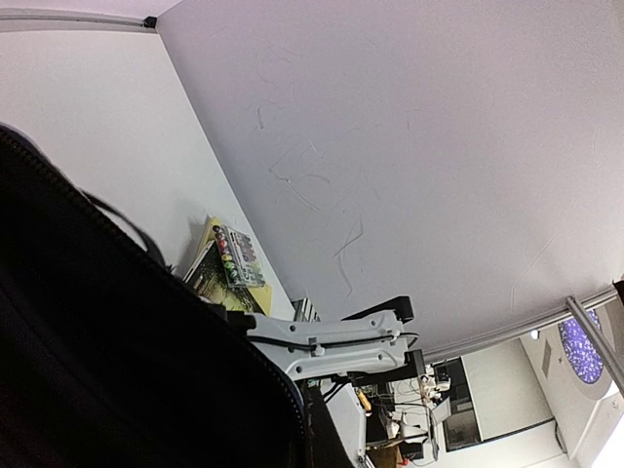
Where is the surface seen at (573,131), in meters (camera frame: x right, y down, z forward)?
(0.596, -0.214, 0.542)

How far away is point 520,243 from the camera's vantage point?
67.9 centimetres

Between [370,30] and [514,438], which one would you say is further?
[514,438]

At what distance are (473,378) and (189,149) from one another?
18.138 feet

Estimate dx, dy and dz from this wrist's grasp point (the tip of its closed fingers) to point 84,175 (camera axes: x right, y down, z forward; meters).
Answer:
(-0.257, -0.114, 0.234)

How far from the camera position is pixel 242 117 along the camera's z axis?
0.648m

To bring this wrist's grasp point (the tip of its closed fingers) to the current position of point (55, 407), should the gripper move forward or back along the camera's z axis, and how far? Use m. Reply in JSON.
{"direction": "forward", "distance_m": 0.027}

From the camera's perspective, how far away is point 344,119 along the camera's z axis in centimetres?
62.3

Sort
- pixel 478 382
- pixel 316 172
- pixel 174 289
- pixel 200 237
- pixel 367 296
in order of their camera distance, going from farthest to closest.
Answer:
1. pixel 478 382
2. pixel 367 296
3. pixel 316 172
4. pixel 200 237
5. pixel 174 289

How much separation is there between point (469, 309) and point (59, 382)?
2.849ft

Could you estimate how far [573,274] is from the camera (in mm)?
691

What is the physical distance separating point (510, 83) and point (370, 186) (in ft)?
1.218

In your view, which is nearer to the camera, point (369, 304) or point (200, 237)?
point (200, 237)

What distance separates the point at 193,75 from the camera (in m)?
0.619

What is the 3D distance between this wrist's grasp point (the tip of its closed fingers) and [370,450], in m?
3.388

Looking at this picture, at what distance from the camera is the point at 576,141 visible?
0.550 meters

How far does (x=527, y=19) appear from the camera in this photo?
18.30 inches

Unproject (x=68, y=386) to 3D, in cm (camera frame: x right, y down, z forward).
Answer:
(-12.5, 8.4, 13.2)

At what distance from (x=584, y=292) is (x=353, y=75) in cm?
86.9

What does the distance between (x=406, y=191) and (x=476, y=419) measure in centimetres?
502.1

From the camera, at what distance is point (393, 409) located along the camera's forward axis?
2.836 meters

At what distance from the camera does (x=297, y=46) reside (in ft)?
1.876

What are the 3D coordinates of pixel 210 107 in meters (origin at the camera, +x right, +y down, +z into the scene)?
(-0.196, -0.251, 0.646)

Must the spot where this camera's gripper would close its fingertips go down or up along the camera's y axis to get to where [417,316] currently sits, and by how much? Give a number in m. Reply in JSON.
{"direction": "down", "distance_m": 0.177}

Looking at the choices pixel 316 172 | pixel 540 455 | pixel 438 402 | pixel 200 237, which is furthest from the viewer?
pixel 540 455

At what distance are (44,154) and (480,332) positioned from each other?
1009 millimetres

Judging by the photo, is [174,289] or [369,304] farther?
[369,304]
